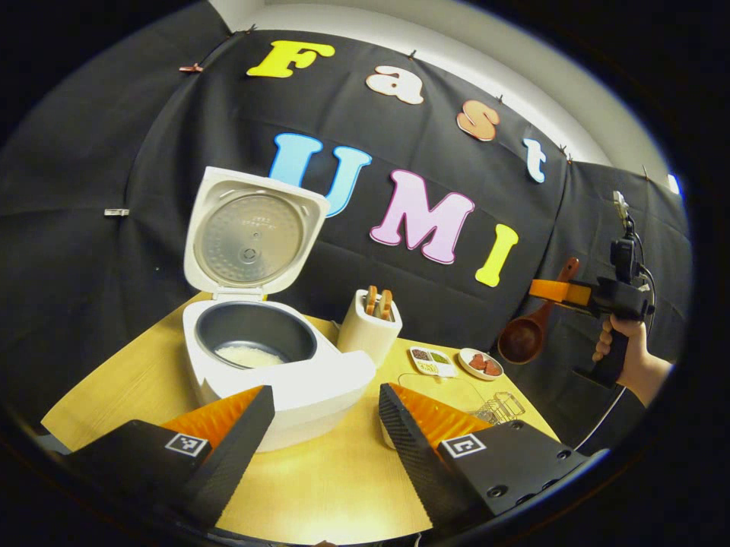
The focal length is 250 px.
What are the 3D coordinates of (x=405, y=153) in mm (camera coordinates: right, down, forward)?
(156, -468, 745)

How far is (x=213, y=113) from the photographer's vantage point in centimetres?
54.4

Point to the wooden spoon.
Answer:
[523, 336]

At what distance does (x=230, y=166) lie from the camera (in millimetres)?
638

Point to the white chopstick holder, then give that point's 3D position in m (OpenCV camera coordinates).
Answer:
(369,330), at (0.012, 0.150, 0.550)

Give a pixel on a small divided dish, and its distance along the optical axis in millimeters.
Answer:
(432, 361), 711 millimeters

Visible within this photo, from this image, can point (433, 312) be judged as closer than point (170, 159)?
No

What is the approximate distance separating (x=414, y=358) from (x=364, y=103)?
3.210 feet

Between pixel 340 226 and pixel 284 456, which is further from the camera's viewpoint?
pixel 340 226

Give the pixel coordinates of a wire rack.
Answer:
(499,406)

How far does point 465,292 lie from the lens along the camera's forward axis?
0.947 m

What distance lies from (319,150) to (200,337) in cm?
71.1

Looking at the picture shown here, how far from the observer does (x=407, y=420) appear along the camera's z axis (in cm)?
9.9

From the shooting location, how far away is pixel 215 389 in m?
0.170

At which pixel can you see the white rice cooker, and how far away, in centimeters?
(285, 380), 21.6 centimeters

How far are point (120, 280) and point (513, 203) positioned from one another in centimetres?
156.4

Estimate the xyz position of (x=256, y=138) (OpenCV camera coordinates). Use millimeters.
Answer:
(-337, -518, 633)

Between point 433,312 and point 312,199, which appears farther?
point 433,312

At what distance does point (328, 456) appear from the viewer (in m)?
0.281

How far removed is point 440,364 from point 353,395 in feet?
1.751

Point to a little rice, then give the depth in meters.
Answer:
(251, 355), 0.393 meters

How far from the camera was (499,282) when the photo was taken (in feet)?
3.142

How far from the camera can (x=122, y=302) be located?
534 mm
